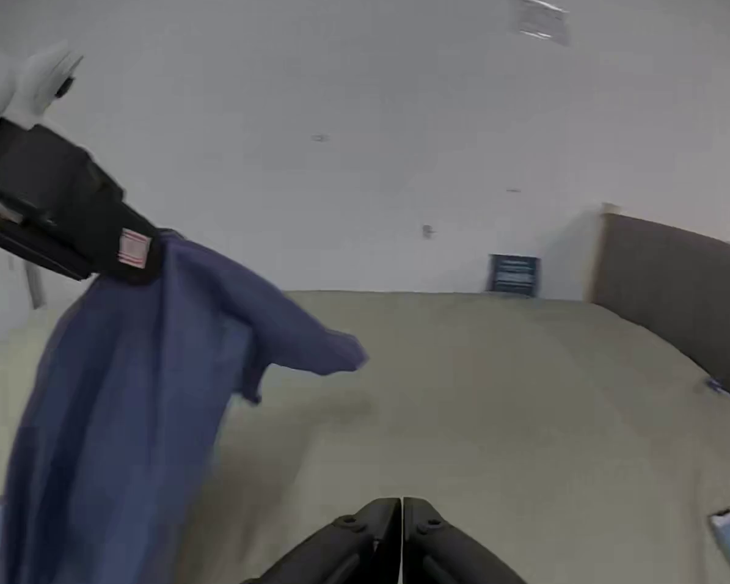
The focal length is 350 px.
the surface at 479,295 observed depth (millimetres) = 1012
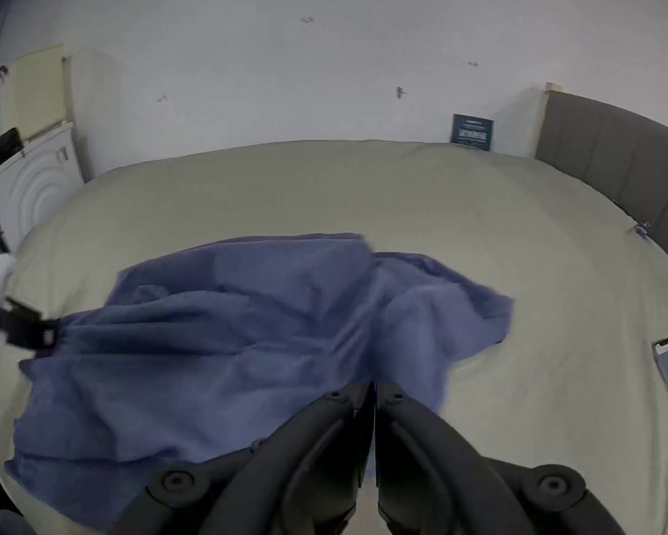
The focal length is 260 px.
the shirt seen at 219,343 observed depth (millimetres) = 204
